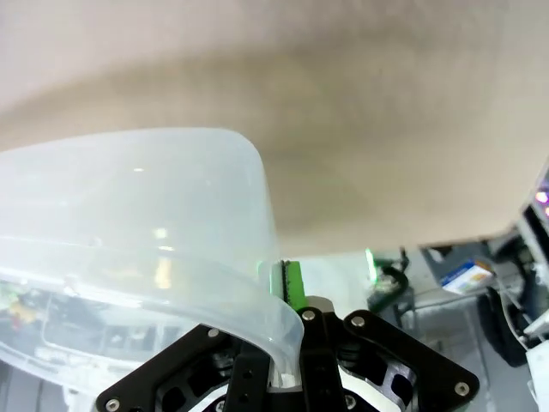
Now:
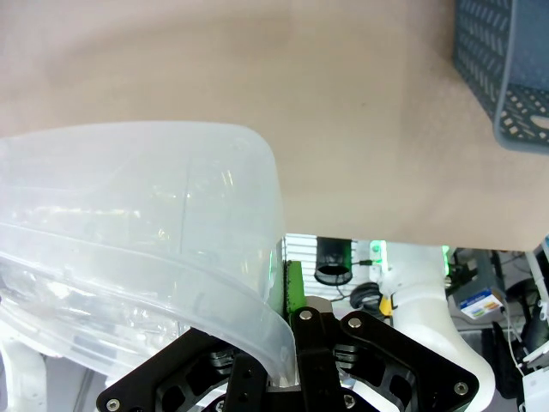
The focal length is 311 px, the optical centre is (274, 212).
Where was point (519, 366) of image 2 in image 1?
[520, 339]
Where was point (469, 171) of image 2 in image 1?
[300, 116]
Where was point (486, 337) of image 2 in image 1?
[482, 305]
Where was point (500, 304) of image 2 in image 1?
[488, 273]
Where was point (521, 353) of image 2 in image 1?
[523, 320]
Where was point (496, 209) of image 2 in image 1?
[404, 179]
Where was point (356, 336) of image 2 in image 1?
on the gripper
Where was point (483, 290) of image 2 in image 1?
[464, 262]
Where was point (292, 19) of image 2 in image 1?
out of view
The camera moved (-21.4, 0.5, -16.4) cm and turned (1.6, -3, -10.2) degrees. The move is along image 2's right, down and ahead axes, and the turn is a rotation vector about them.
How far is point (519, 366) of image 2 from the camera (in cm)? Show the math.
Match in image 1: (520, 339)
Lens distortion: too large to triangulate
Depth ≈ 109.2 cm
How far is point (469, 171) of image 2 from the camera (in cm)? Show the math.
Match in image 1: (300, 116)
Lens distortion: too large to triangulate
Depth ≈ 34.0 cm
